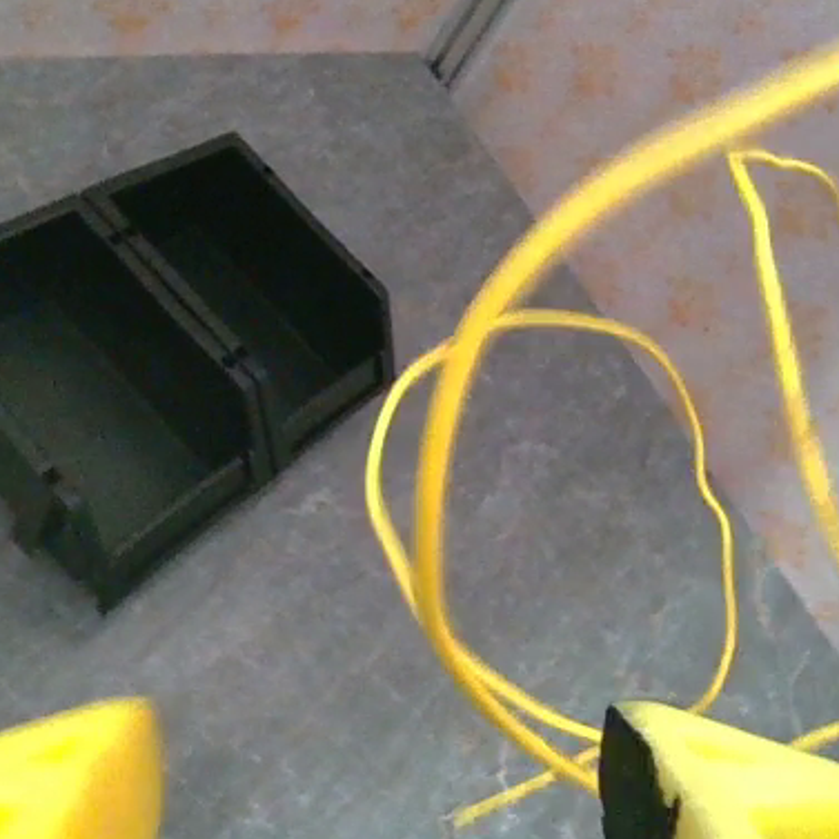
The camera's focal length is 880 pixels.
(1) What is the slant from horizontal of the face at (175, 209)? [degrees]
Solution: 87
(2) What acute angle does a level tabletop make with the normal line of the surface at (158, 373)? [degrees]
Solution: 1
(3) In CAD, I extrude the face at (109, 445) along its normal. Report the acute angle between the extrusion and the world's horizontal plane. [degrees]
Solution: 89
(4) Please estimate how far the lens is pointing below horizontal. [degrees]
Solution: 46
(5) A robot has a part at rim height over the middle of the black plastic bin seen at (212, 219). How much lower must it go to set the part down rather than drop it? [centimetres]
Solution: 7.5
